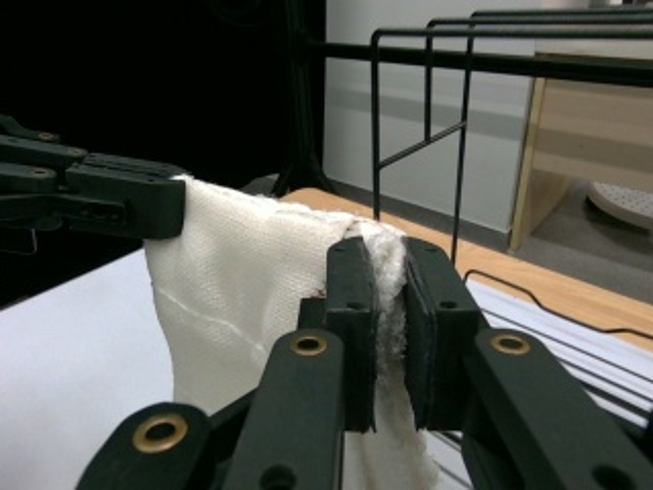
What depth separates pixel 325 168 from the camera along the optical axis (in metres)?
2.03

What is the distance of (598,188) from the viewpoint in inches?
66.66

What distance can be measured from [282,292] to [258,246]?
1.9 centimetres

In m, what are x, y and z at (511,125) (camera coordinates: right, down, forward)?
(0.585, -0.377, 1.377)

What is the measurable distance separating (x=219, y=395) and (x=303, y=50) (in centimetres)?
145.0

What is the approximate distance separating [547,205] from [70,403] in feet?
5.86

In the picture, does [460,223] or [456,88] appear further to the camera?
[460,223]

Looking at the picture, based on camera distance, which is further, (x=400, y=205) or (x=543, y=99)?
(x=400, y=205)

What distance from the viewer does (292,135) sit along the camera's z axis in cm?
160.2

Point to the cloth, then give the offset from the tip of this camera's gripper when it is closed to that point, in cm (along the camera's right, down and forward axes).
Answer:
(247,284), offset (-4.0, 0.7, 4.3)

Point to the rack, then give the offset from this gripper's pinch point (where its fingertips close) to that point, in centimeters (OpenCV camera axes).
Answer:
(572,337), offset (20.6, 7.6, 27.2)

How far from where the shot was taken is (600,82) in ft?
2.94

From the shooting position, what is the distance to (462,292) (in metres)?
0.08

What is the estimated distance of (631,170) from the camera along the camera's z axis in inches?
48.42

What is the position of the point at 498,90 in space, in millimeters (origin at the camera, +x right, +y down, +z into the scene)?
(537, -479, 1354)

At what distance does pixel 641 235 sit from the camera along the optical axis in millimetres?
1595

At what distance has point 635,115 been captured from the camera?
1.17 m

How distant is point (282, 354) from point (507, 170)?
1535 mm

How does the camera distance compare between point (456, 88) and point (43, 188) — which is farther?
point (456, 88)
